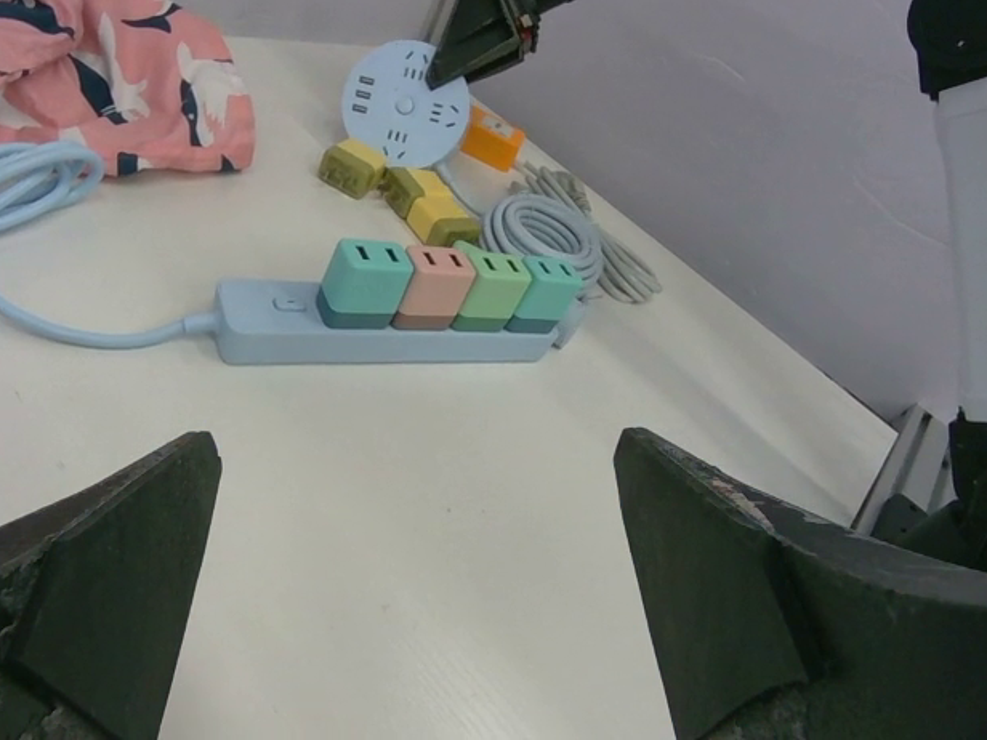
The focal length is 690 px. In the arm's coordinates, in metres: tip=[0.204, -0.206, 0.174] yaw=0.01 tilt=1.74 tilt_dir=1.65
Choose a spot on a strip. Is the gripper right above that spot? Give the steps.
Strip: pixel (281, 322)
Spot straight below the gripper: (255, 738)
Error right in the picture ≈ -0.029 m, ignoring height (the point only appears right of the landing spot because of the viewpoint)
Error up in the picture ≈ 0.197 m
Picture right, in the arm's axes = (cos(yaw), sin(yaw)) = (cos(0.01), sin(0.01)) = (1.000, 0.010)
Picture up, in the arm's axes = (-sin(yaw), cos(yaw)) = (-0.010, 1.000)
Move = error right × picture right + error up × picture up = -0.029 × (1.000, 0.010) + 0.197 × (-0.010, 1.000) = (-0.031, 0.197) m
Target = tip + move = (0.204, -0.206) + (-0.031, 0.197) = (0.173, -0.009) m
Length of the move = √((-0.031)² + 0.197²) = 0.199 m
Lined up (within 0.02 m)? 0.199 ≥ 0.02, so no
